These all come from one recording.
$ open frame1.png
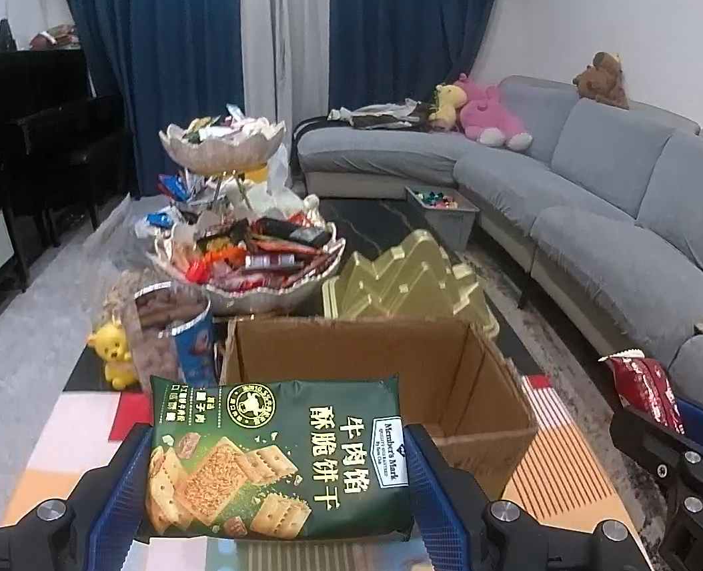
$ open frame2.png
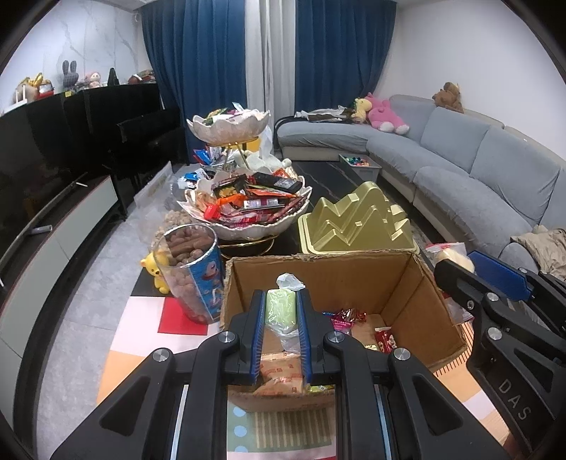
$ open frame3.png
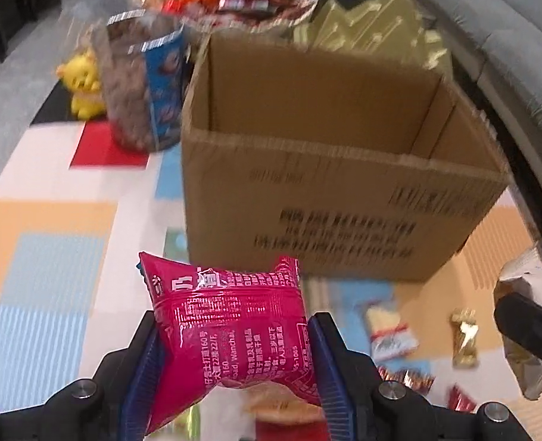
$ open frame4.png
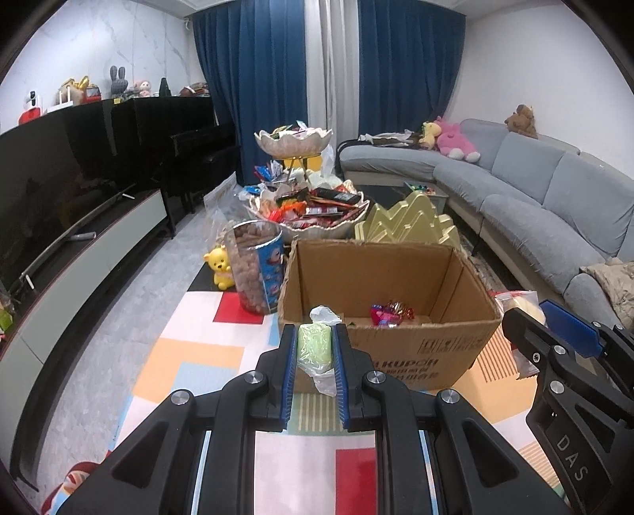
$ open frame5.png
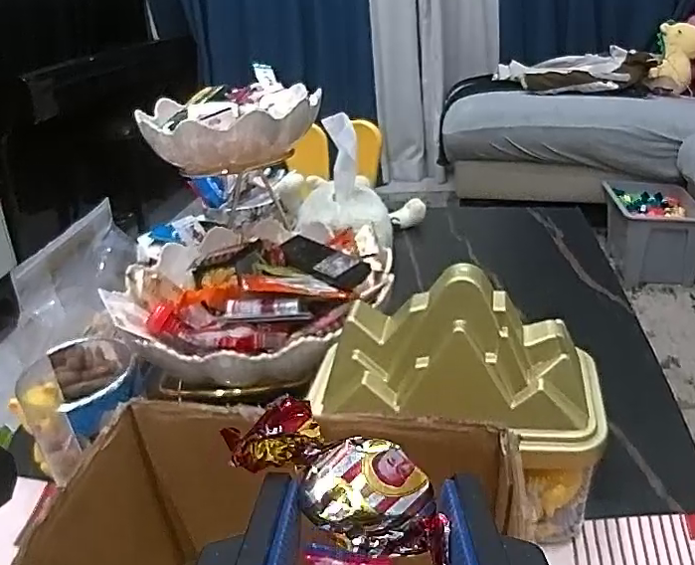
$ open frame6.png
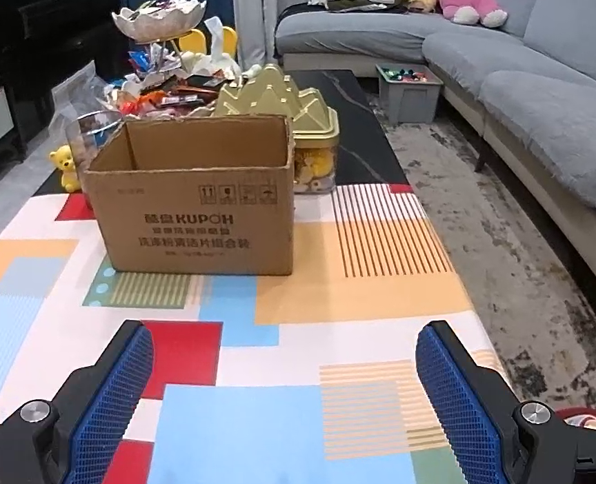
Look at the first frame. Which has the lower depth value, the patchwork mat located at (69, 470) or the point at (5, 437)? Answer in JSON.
{"value": "patchwork mat located at (69, 470)"}
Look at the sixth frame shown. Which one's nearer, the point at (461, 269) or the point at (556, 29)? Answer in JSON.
{"value": "point at (461, 269)"}
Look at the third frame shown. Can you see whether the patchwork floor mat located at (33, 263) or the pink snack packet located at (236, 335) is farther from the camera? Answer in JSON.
{"value": "patchwork floor mat"}
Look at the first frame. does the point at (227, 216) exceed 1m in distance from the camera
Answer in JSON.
{"value": false}
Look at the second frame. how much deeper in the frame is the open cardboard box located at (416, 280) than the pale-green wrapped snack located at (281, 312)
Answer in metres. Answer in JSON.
{"value_m": 0.122}
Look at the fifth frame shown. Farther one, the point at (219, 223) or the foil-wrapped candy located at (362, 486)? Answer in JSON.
{"value": "point at (219, 223)"}
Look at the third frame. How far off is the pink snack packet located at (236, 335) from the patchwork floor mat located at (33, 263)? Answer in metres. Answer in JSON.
{"value_m": 0.300}
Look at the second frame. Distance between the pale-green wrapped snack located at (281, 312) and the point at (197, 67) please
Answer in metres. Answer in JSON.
{"value_m": 2.602}
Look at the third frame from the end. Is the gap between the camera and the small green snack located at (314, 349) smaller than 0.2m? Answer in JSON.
{"value": true}
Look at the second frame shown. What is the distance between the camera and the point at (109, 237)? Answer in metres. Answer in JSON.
{"value_m": 1.213}
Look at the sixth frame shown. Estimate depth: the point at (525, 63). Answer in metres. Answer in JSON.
{"value_m": 1.384}
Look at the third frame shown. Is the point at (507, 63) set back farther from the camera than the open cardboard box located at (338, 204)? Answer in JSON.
{"value": true}
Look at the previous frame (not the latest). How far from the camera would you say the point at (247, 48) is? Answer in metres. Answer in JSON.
{"value_m": 2.494}
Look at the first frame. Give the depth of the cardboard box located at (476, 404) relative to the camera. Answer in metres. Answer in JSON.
{"value_m": 0.373}
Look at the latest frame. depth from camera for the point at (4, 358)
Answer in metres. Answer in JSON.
{"value_m": 0.395}
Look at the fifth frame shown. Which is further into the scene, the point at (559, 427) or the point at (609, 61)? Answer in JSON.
{"value": "point at (609, 61)"}
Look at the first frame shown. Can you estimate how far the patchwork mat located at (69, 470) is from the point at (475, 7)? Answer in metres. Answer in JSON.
{"value_m": 3.115}
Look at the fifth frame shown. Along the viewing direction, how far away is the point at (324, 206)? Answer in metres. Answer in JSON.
{"value_m": 0.852}
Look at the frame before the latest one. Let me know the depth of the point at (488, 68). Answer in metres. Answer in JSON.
{"value_m": 2.471}
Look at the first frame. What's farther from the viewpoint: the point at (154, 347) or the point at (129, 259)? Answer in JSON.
{"value": "point at (129, 259)"}
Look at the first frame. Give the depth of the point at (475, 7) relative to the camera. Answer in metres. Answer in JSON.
{"value_m": 2.262}
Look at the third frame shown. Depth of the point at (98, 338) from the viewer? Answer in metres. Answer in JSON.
{"value_m": 0.270}
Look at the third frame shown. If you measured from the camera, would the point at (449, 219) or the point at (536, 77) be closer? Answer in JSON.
{"value": "point at (449, 219)"}
